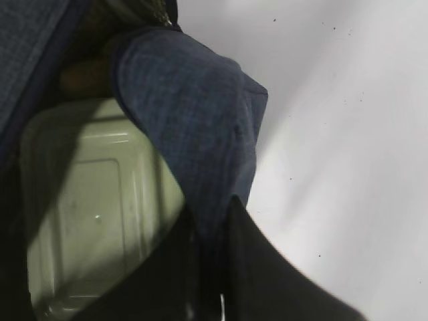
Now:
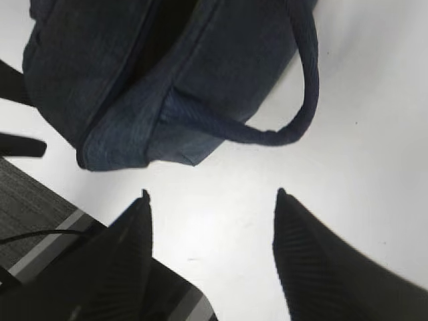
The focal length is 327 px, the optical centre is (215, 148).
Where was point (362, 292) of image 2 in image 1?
on the gripper
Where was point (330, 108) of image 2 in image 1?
[287, 237]
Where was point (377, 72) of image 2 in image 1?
[337, 202]
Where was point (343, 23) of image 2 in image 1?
[301, 146]
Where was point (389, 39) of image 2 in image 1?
[350, 167]
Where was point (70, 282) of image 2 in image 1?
on the gripper
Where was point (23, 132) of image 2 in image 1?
out of view
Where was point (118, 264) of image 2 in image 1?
on the gripper
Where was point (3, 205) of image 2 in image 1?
out of view
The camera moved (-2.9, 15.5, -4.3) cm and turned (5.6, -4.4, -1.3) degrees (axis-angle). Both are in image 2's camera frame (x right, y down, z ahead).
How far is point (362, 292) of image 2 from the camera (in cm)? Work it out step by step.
In image 1: it moves with the camera, so can't triangulate
Depth by eye ≈ 6.5 cm
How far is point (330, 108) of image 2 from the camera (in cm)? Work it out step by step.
In image 1: (287, 237)
Lens distortion: small
Corrected for the turn = (287, 237) rotated by (-5.6, 4.4, 1.3) degrees = (314, 277)
Parallax in y = 277 - 108 = 169 px
Pixels from centre = 277 - 148 = 129 px
Depth = (focal length × move down - pixels from centre × move ahead) / parallax = (327 × 15.5 - 129 × (-4.3)) / 169 = (5068.5 - (-554.7)) / 169 = 5623.2 / 169 = 33.3 cm
